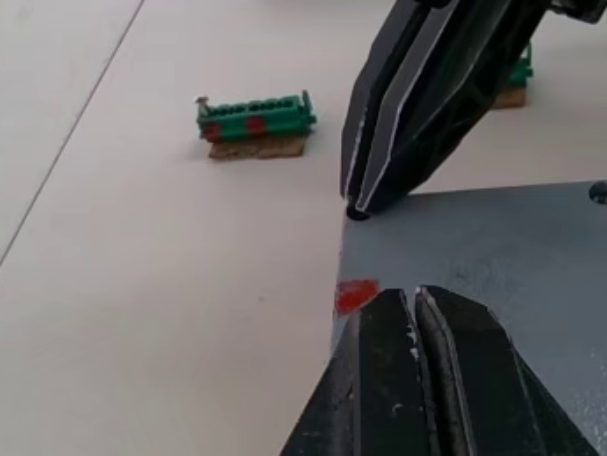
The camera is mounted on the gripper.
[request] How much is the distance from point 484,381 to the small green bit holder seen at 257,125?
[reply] 20.9 cm
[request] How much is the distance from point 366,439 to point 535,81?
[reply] 20.7 cm
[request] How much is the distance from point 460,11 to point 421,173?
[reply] 3.7 cm
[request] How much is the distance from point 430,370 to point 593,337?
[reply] 7.0 cm
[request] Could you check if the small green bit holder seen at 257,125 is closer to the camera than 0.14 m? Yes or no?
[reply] no
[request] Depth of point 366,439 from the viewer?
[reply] 6.2 cm
